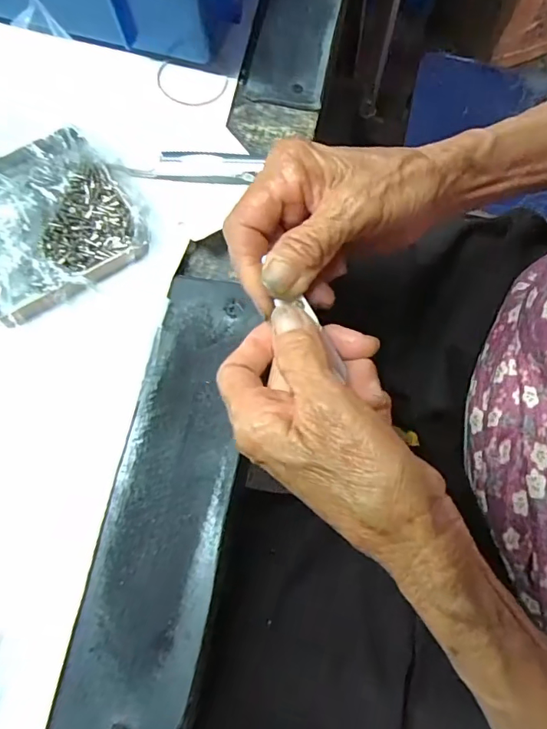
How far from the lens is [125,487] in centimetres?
23.8

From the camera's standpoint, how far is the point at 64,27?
1.106 ft

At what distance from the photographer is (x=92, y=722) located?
0.693 feet

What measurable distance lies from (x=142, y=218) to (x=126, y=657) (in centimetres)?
22.0

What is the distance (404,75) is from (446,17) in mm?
161

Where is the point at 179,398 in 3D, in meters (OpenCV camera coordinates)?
(-0.046, 0.016, 0.251)

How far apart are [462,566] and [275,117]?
0.942 feet

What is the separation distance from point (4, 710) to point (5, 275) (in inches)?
7.83

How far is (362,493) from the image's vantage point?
0.543 ft

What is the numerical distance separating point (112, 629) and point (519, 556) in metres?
0.204

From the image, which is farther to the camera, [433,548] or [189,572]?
[189,572]

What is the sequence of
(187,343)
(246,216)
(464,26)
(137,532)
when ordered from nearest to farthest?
(246,216) < (137,532) < (187,343) < (464,26)

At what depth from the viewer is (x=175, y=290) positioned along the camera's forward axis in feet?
0.882

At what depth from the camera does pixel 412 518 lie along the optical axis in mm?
162

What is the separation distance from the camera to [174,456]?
9.53 inches

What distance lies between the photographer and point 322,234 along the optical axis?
0.684ft

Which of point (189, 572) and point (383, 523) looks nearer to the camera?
point (383, 523)

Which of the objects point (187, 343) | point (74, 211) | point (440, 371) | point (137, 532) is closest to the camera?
point (137, 532)

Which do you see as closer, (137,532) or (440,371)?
(137,532)

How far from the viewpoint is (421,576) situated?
16.5 centimetres

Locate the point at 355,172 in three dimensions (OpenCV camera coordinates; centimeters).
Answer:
(3.6, -8.4, 20.9)

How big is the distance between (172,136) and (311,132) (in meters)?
0.090

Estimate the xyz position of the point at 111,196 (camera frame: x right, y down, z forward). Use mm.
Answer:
(-94, -99, 291)
